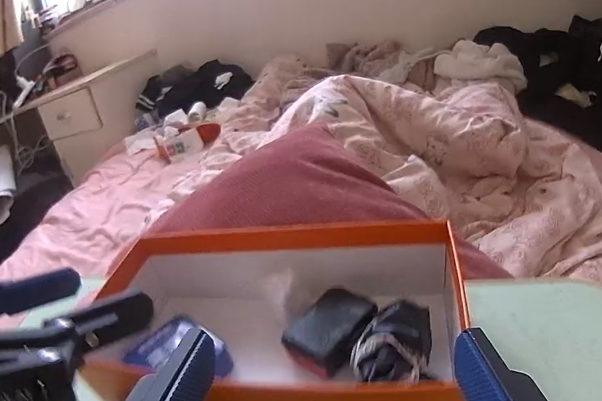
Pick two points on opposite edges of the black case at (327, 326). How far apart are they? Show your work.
Physical size ≈ 6.0 cm
Edges: (303, 366), (349, 291)
Size in the image = √((349 − 303)² + (366 − 291)²) = 88 px
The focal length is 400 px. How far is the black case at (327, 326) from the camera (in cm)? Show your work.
Distance from the camera = focal length × physical size ÷ size in the image = 400 × 6.0 ÷ 88 = 27.3 cm
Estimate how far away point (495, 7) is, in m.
0.996
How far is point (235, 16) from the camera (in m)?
1.277
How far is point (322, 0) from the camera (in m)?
1.156
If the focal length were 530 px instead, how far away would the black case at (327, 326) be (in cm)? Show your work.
Distance from the camera = focal length × physical size ÷ size in the image = 530 × 6.0 ÷ 88 = 36.1 cm
